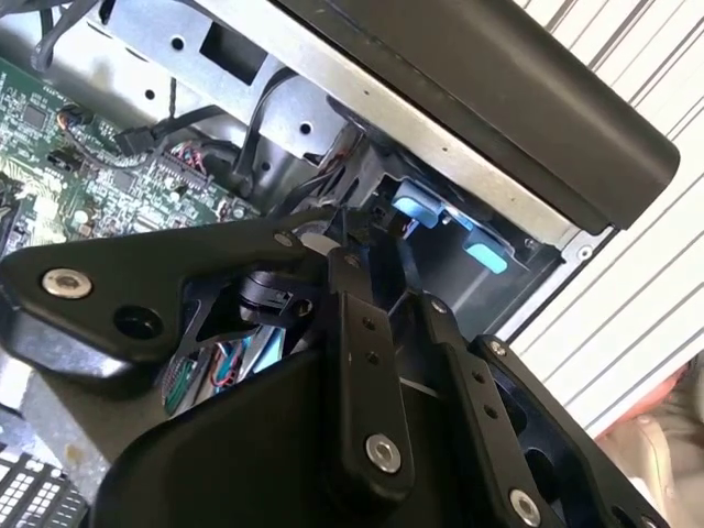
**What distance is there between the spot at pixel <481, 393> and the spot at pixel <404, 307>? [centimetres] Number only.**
4.0

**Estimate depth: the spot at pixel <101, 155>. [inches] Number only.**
10.7

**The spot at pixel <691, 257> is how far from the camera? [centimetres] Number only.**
34.0

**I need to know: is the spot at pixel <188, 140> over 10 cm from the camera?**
Yep

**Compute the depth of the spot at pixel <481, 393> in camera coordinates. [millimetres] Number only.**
87

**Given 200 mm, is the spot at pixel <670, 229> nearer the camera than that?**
Nope

